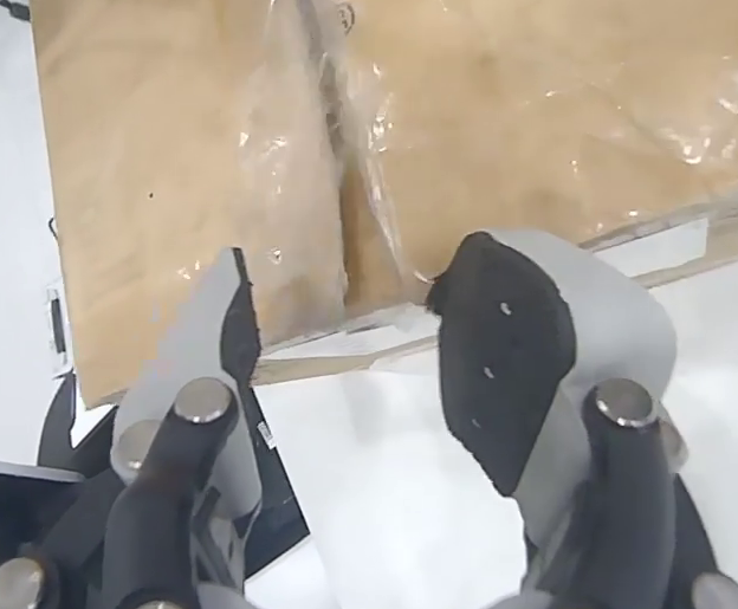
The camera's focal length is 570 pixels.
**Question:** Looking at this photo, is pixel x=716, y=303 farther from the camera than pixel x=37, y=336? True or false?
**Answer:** false

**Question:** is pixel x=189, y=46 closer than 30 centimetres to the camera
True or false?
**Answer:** true

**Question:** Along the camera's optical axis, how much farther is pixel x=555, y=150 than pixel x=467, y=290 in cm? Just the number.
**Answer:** 2.1

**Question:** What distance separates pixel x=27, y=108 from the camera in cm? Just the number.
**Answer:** 164.5

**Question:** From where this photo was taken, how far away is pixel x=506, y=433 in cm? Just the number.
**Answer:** 9.4

